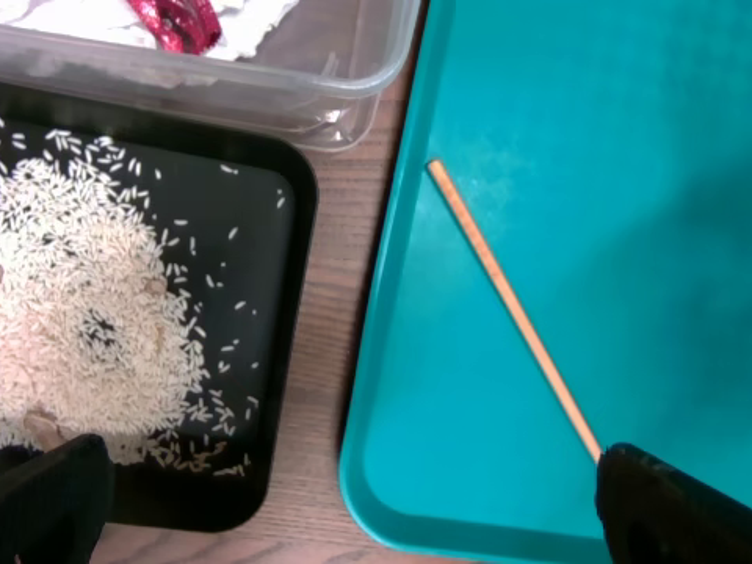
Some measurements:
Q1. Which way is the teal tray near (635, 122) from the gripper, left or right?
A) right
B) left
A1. A) right

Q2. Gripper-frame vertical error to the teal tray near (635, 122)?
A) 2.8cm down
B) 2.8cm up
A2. B) 2.8cm up

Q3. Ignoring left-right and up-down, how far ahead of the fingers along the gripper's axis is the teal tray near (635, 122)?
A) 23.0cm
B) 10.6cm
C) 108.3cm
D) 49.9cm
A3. A) 23.0cm

